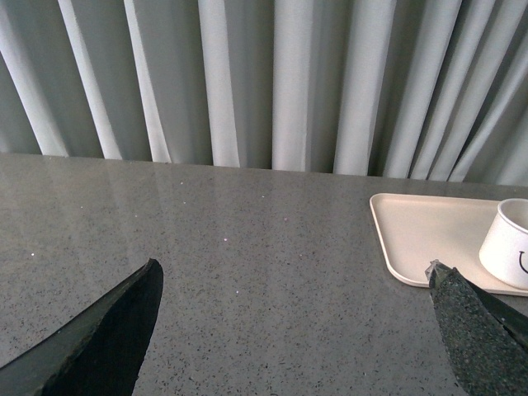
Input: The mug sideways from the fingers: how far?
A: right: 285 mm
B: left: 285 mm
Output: A
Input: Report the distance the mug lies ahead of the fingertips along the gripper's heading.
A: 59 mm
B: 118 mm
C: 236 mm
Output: C
